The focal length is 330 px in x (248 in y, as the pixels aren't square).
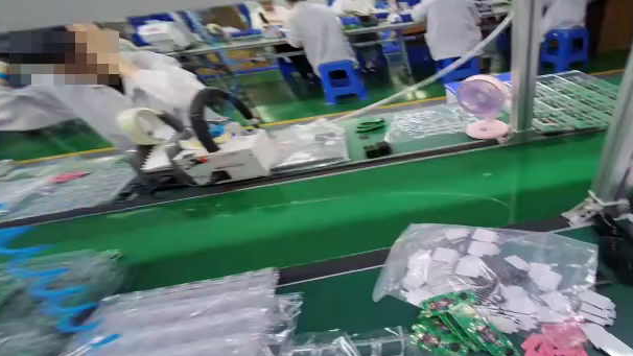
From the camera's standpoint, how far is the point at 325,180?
0.923 meters

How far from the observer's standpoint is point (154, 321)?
52.3 centimetres

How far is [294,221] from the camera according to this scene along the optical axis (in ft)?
3.250

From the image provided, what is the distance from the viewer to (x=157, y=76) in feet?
3.977

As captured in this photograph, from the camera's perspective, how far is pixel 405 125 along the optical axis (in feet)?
3.111

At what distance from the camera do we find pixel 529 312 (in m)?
0.340

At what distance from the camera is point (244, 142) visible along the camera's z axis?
0.869 m

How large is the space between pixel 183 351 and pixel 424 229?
34.5 centimetres

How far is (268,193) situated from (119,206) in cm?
31.6

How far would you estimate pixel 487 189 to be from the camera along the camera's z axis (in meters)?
0.836

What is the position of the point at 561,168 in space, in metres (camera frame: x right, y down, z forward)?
(0.628, -0.033, 0.723)

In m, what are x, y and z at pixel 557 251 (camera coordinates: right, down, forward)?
(0.324, 0.142, 0.383)

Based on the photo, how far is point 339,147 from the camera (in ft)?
2.981

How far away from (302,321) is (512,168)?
67.1 cm

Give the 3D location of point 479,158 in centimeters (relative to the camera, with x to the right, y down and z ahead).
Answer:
(40.3, -6.7, 77.6)
